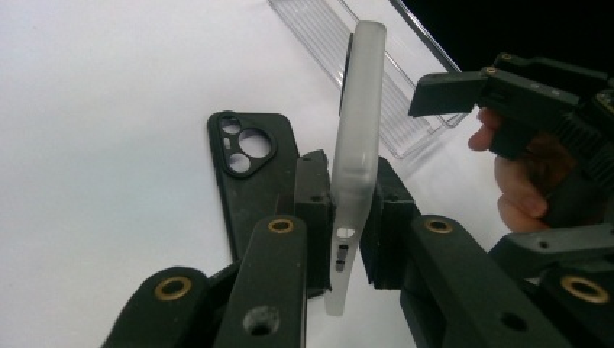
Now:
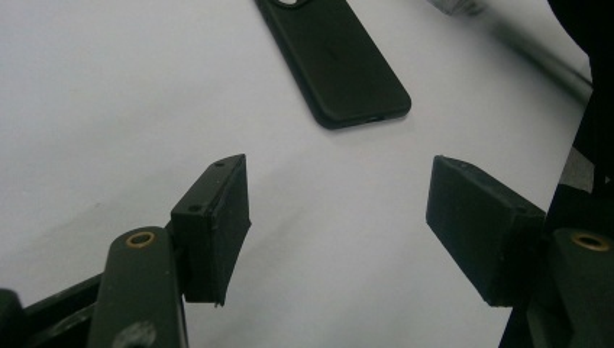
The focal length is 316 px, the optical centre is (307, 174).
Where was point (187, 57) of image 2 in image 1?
[131, 233]
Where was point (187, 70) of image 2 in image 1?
[128, 249]
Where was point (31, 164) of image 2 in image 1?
out of view
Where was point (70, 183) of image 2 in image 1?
out of view
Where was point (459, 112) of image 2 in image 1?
hidden
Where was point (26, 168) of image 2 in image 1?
out of view
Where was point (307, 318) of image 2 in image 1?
out of view
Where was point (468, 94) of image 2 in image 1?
hidden
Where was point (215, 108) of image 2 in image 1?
hidden
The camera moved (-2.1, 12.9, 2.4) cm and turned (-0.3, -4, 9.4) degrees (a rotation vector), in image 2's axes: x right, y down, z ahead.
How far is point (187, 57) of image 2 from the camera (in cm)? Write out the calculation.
In image 1: (131, 233)
Lens distortion: small
Without the rotation = (131, 233) rotated by (0.3, 4, -9.4) degrees = (170, 255)
Disparity in y = 255 - 57 = 198 px
Pixels from centre = 255 - 174 = 81 px
Depth = (focal length * move down - pixels from centre * move ahead) / disparity = (316 * 12.9 - 81 * 2.4) / 198 = (4076.4 - 194.4) / 198 = 3882 / 198 = 19.6 cm
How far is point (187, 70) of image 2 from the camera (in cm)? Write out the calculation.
In image 1: (128, 249)
Lens distortion: small
Without the rotation = (128, 249) rotated by (0.3, 4, -9.4) degrees = (170, 270)
Disparity in y = 270 - 70 = 200 px
Pixels from centre = 270 - 174 = 96 px
Depth = (focal length * move down - pixels from centre * move ahead) / disparity = (316 * 12.9 - 96 * 2.4) / 200 = (4076.4 - 230.4) / 200 = 3846 / 200 = 19.2 cm
